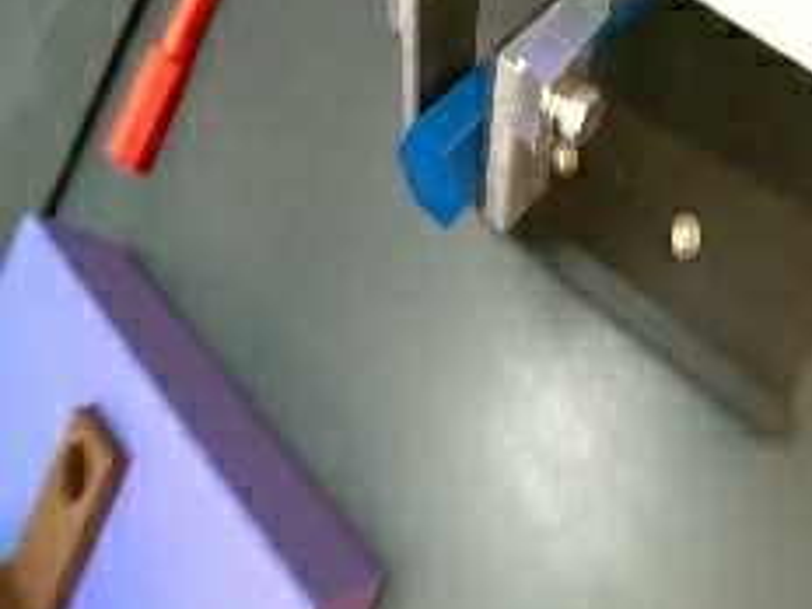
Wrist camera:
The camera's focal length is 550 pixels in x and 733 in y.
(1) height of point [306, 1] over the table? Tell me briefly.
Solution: Its height is 0.0 centimetres.
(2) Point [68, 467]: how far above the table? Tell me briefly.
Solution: Its height is 6.2 centimetres.
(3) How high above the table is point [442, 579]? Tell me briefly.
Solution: Its height is 0.0 centimetres.
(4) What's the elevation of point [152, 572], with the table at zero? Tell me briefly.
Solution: Its height is 5.4 centimetres.
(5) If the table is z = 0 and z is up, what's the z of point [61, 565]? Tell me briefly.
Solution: Its height is 6.4 centimetres.
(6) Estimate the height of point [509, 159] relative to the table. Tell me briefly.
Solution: It's 10.0 centimetres up.
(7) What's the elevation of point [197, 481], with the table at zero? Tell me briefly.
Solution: Its height is 5.4 centimetres.
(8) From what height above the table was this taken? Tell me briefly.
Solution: The camera is at 22.0 centimetres.
